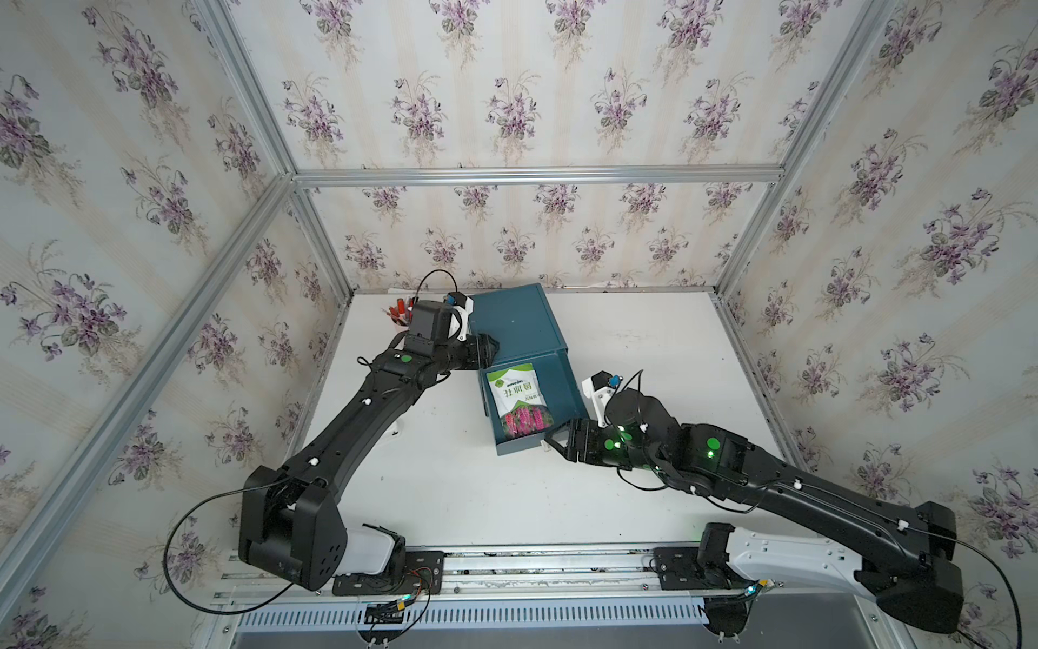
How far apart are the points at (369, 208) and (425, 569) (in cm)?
85.4
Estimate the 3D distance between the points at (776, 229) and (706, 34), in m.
0.511
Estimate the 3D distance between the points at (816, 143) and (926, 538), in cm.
83.3
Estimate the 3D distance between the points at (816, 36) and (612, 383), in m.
0.800
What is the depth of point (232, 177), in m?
0.786
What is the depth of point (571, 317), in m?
1.213
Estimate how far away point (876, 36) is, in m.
0.741
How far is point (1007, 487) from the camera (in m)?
0.561
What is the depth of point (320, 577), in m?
0.428
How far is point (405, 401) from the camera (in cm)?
55.6
